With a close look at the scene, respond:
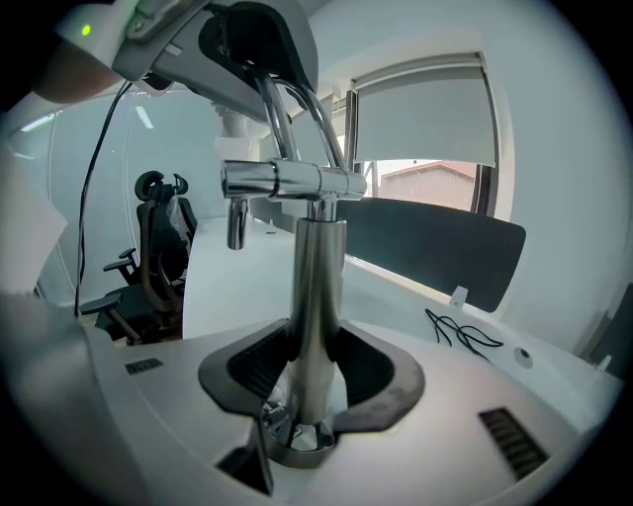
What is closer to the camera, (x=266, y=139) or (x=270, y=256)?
(x=270, y=256)

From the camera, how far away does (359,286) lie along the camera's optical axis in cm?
44.2

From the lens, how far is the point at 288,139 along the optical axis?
6.2cm

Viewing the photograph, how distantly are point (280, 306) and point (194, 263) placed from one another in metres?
0.437

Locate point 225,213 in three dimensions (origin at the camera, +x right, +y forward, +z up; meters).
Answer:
(-1.156, 1.703, 0.469)

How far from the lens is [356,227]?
0.567 meters

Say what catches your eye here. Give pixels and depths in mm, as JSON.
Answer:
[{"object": "chrome post", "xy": [314, 286], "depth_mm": 73}, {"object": "crossbar joint", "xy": [287, 181], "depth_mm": 55}]

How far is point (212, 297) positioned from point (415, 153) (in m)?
0.954

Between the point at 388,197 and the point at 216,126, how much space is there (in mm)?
2050

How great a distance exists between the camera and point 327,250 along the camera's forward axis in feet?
0.233

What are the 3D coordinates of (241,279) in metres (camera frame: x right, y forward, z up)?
(-0.228, 0.428, -0.087)

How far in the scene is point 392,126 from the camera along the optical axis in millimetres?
585

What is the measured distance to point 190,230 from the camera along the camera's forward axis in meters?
1.103

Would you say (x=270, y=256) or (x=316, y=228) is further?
(x=270, y=256)

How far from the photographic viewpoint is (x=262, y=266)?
51.8 centimetres

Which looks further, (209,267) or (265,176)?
(209,267)

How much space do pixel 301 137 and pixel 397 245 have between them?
3.646 ft

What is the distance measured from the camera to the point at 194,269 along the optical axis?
45.2 centimetres
